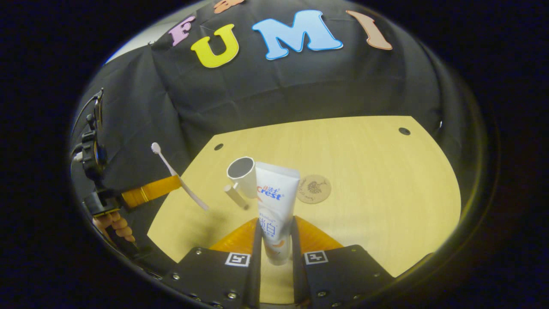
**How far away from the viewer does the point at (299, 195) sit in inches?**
Depth: 12.8 in.

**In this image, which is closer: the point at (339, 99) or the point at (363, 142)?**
The point at (363, 142), by the look of it.

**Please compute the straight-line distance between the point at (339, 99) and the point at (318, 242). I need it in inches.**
My estimate is 24.9 in.

